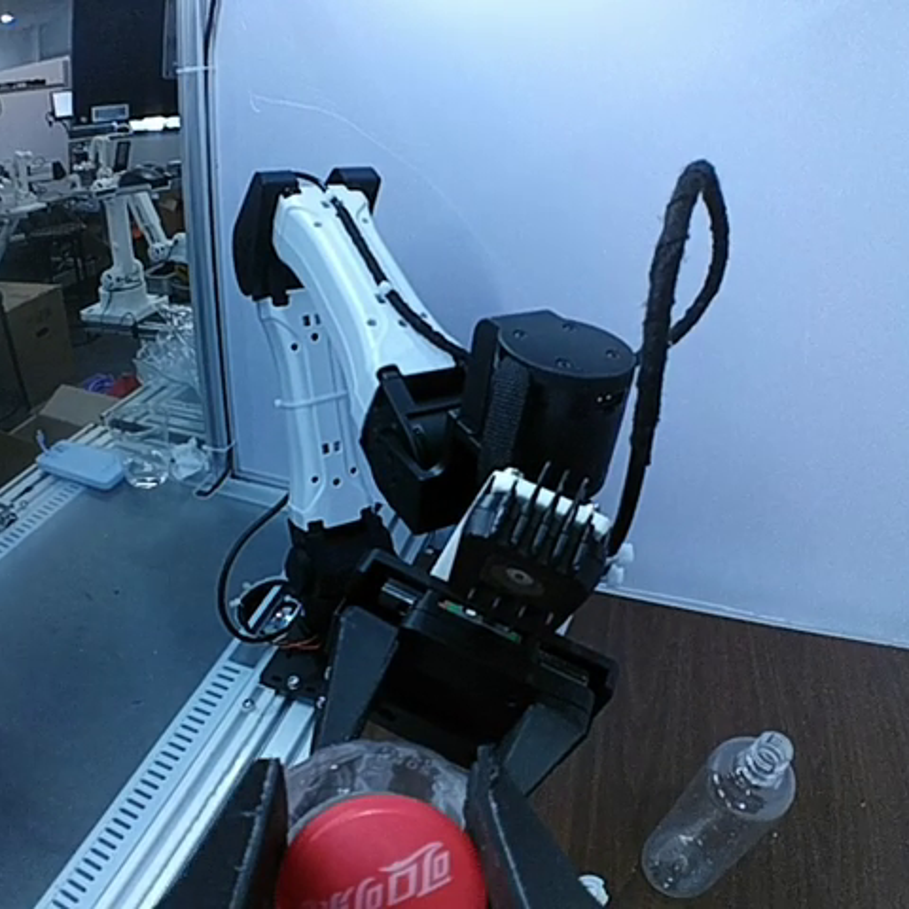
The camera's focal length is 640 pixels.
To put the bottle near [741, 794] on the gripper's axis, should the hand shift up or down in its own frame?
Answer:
Down
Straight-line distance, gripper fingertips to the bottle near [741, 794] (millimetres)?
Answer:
361 mm
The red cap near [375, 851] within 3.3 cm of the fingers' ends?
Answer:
Yep
